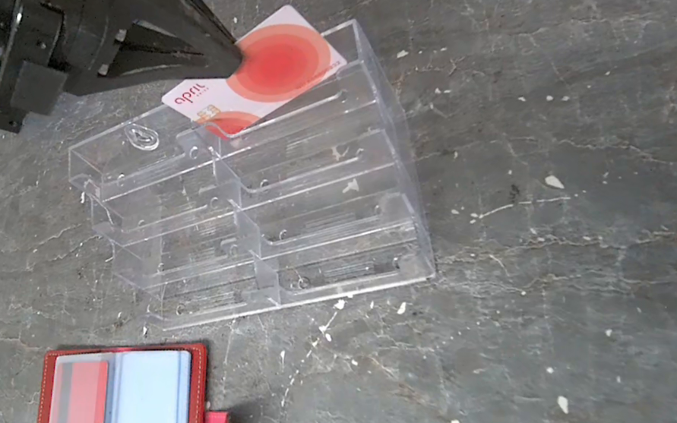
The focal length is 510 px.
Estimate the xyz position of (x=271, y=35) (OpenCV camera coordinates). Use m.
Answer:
(-0.034, -0.080, 0.243)

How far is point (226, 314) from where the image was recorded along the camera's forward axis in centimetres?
34.7

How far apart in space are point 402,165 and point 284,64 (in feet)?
0.36

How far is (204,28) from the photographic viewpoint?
21.5 cm

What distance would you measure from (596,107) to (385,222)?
0.406ft

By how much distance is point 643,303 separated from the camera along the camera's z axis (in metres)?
0.27

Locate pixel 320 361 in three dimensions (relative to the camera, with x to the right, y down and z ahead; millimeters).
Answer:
(-15, 86, 315)

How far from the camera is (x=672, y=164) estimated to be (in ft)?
0.94

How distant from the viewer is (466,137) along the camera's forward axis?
325mm

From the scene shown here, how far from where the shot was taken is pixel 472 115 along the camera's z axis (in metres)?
0.33

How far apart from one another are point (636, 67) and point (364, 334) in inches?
7.73

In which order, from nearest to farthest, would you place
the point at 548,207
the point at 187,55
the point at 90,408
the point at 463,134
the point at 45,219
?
the point at 187,55
the point at 548,207
the point at 463,134
the point at 90,408
the point at 45,219

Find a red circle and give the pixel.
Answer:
(276,69)

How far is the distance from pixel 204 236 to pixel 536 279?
0.709 ft

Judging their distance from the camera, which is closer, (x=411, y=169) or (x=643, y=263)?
(x=643, y=263)

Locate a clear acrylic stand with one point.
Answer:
(268, 207)

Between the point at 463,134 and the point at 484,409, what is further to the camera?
the point at 463,134

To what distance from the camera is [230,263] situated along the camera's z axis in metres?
0.36

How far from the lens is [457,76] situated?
338 millimetres
